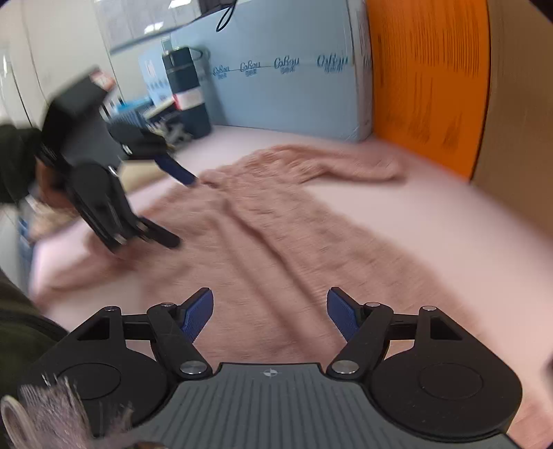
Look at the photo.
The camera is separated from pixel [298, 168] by 336 millimeters.
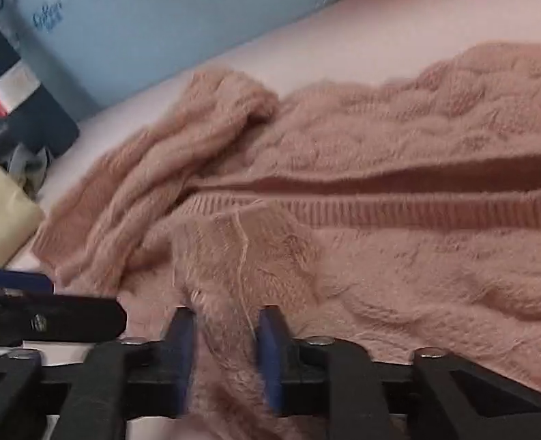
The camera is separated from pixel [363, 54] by 356 millimeters.
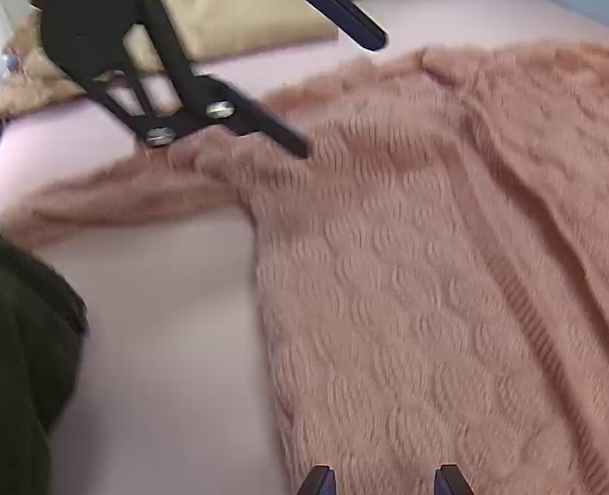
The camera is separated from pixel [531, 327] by 207 millimeters.
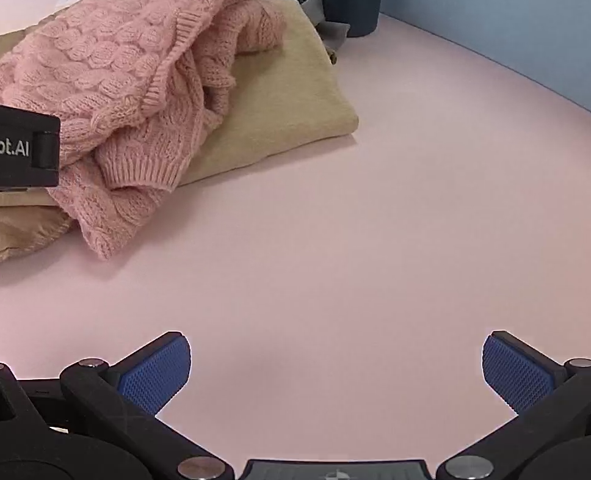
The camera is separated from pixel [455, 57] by 446 millimeters.
